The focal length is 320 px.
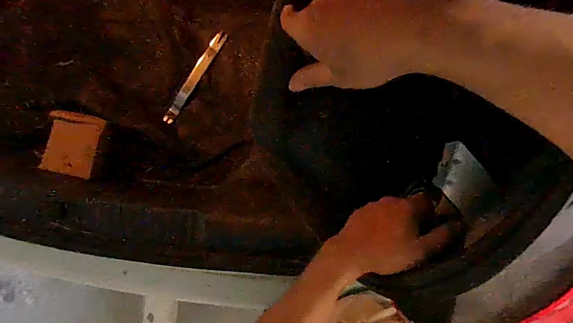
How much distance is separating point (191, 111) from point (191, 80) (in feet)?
0.216

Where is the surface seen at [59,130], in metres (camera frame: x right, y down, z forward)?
(-0.440, -0.061, 0.625)

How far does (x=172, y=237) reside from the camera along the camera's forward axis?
696mm

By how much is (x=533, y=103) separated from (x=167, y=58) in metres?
0.651

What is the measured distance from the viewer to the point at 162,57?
0.675 meters

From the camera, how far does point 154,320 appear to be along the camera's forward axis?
1207 mm

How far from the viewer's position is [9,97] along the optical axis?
0.566 m

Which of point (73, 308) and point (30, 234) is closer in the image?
point (30, 234)

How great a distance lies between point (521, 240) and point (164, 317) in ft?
4.164

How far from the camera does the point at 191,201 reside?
730mm

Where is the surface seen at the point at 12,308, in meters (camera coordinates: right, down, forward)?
(-0.910, 0.487, 1.071)

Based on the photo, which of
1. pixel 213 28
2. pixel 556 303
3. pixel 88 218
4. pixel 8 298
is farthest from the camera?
pixel 8 298

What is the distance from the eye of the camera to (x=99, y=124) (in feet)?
2.112

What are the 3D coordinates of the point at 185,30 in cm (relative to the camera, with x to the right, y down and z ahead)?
(-20.9, -27.2, 66.8)

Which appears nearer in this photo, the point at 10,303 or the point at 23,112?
the point at 23,112

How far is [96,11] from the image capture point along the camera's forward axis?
594mm

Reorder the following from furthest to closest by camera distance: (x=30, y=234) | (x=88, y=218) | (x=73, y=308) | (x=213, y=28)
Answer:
(x=73, y=308)
(x=213, y=28)
(x=88, y=218)
(x=30, y=234)

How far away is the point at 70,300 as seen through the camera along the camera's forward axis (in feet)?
3.954

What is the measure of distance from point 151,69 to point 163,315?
95.7 centimetres

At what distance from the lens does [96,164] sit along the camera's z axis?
0.646m

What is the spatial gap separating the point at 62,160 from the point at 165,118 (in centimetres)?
20.9

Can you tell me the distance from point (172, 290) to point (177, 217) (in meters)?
0.665

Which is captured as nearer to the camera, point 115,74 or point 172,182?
point 115,74
